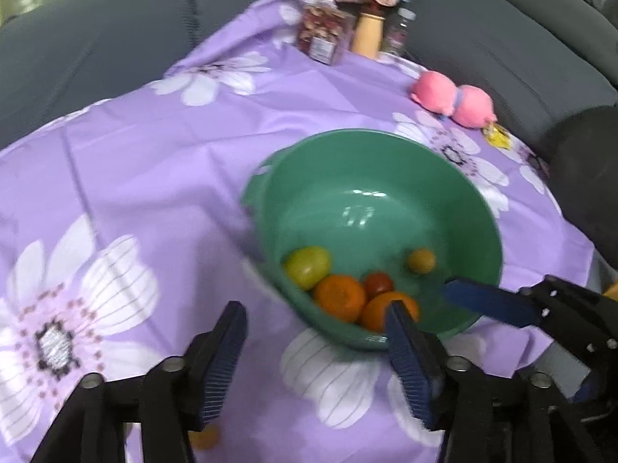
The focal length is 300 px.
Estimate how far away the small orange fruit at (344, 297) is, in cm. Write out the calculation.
Real size ≈ 4.0 cm
Edge pixels: (318, 283), (363, 307)
Size in pixels = √((363 − 318)² + (307 − 283)²) = 51 px
Distance = focal length × real size / size in pixels = 300 × 4.0 / 51 = 23.5 cm
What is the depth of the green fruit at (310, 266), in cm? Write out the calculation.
Real size ≈ 3.1 cm
Edge pixels: (296, 250), (321, 279)
Size in pixels = √((321 − 296)² + (279 − 250)²) = 38 px
Distance = focal length × real size / size in pixels = 300 × 3.1 / 38 = 24.5 cm
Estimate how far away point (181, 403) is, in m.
0.06
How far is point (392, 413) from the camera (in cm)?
17.3
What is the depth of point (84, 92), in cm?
35.6
